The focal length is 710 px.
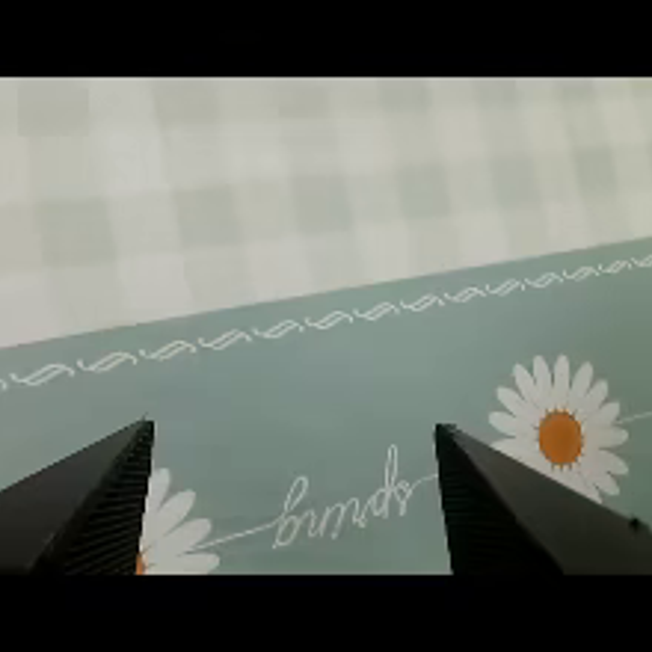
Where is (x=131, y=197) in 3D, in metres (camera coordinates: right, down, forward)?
(-0.113, -0.075, 0.413)

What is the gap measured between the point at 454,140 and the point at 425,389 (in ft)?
0.588

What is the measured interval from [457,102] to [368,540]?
0.309m

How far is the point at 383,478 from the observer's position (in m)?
0.443

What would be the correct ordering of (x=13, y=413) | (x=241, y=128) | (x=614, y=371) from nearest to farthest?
1. (x=13, y=413)
2. (x=241, y=128)
3. (x=614, y=371)

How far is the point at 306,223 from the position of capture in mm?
453

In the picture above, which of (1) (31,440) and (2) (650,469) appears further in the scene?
(2) (650,469)

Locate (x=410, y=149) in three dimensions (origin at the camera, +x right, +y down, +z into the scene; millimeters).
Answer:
(58, -121, 492)

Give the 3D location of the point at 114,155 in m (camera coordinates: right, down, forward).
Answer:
(-0.123, -0.100, 0.413)

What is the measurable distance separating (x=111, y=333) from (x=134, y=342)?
14mm

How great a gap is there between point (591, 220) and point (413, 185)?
15.2 centimetres

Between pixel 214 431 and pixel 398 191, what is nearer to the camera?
pixel 214 431

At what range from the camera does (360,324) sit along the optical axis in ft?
1.495

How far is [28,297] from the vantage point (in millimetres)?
383

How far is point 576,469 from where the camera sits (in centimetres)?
50.0

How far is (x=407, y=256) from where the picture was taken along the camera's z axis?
47.8cm

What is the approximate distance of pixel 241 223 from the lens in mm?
436

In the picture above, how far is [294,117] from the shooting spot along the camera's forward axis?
1.516 feet

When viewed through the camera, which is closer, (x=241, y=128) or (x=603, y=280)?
(x=241, y=128)

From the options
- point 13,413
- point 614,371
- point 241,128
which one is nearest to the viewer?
point 13,413

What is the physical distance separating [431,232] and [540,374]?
0.415ft

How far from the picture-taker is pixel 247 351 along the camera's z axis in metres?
0.424

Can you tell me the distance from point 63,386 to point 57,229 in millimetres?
88
